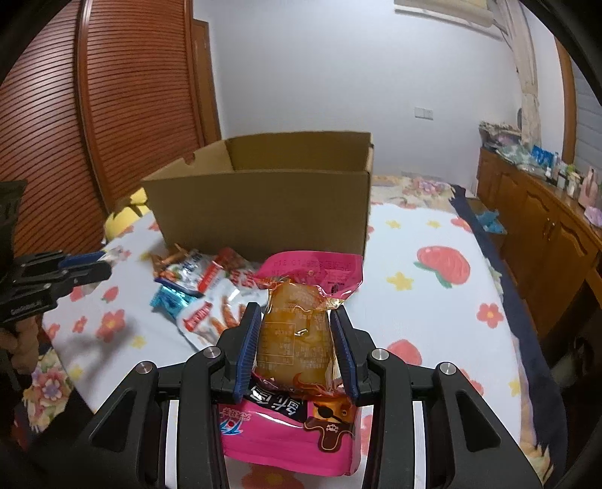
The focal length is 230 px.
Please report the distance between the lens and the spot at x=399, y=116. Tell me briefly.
Somewhere near 159.9 cm.
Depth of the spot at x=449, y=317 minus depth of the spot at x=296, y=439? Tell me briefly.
Something like 12.1 cm.
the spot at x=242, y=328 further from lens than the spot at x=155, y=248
Nope.
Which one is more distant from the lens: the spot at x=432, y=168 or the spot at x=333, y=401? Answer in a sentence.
The spot at x=432, y=168 lies farther out.
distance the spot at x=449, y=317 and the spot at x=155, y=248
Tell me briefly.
43.4 cm or so.
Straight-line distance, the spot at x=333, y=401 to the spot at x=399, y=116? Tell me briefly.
Somewhere around 211.8 cm.
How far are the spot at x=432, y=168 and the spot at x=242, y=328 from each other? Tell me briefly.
Best guess: 223.7 cm.
